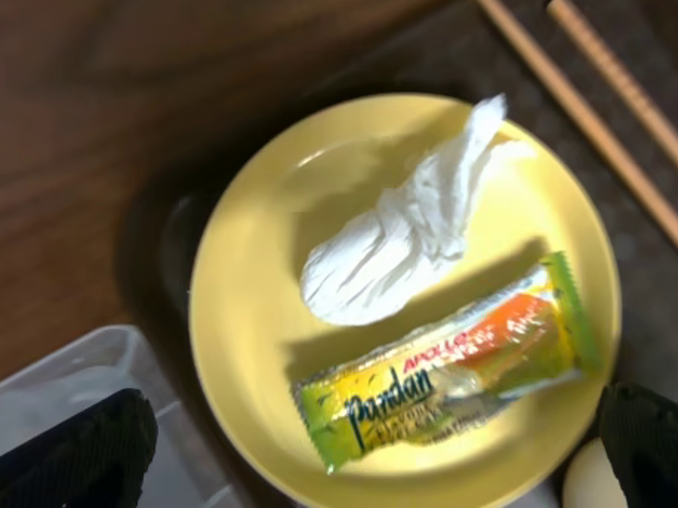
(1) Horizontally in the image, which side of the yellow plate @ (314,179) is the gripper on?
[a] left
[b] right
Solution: b
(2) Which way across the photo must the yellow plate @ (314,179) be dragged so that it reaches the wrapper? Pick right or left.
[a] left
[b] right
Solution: b
